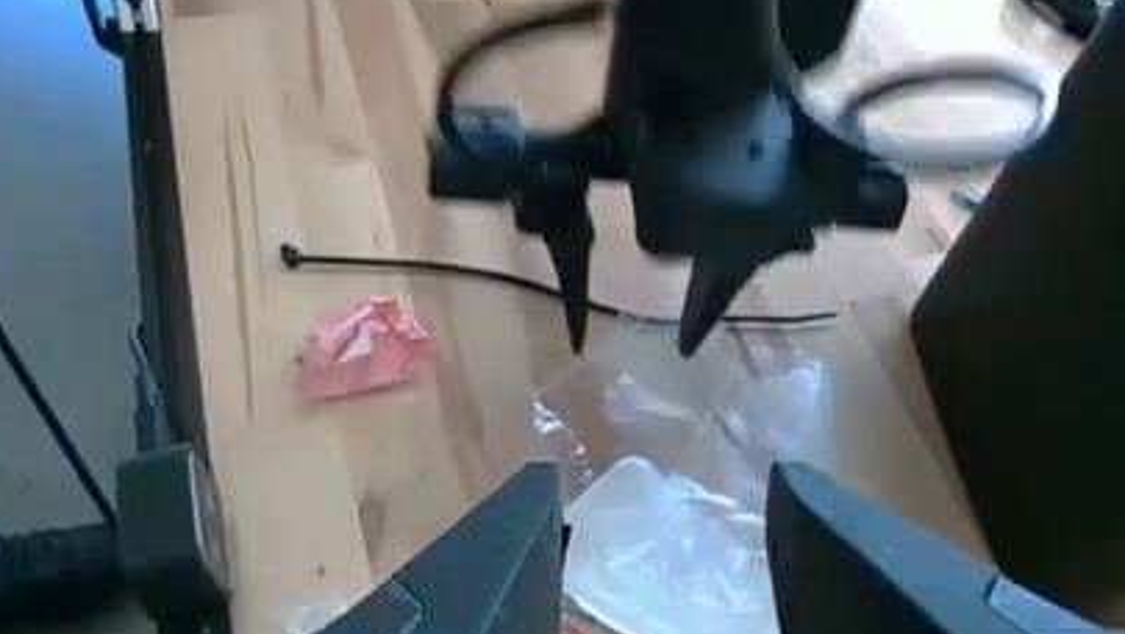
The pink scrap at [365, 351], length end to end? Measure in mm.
57 millimetres
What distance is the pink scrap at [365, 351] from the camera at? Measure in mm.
403 millimetres
